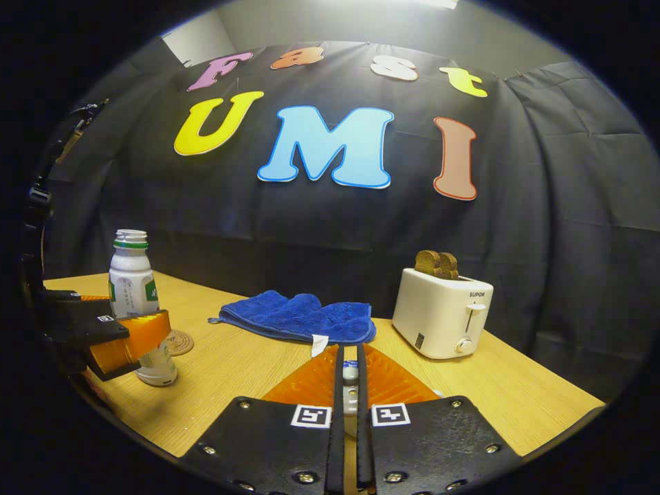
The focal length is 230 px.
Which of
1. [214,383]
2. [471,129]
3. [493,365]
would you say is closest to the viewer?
[214,383]

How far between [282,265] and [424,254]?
13.96 inches

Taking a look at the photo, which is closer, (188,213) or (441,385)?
(441,385)

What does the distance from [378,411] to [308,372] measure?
5.2cm

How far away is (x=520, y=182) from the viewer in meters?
0.459

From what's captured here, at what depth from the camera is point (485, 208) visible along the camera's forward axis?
1.716 feet

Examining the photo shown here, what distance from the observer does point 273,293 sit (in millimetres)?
540

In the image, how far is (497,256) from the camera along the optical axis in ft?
1.660

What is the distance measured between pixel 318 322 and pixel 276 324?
0.263 ft

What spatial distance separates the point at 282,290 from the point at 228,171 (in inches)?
16.68

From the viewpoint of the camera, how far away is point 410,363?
30.7cm

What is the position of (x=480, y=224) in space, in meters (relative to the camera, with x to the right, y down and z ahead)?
(0.438, -0.081, 0.526)

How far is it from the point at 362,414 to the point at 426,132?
0.727 m

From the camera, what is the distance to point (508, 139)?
1.576 feet

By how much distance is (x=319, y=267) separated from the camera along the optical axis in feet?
1.835

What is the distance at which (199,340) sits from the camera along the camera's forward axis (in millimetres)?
295

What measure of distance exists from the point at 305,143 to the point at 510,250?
69.1 cm

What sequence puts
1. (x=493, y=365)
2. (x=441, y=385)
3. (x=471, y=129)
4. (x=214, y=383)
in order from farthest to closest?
(x=471, y=129)
(x=493, y=365)
(x=441, y=385)
(x=214, y=383)

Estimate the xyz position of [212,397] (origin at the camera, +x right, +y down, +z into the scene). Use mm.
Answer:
(-142, 193, 166)

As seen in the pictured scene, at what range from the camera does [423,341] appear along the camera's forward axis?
0.330 m

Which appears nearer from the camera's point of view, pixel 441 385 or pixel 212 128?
pixel 441 385

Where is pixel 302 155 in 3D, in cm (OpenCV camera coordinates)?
(-7.9, -28.9, 55.3)

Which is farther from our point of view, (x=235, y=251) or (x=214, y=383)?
(x=235, y=251)
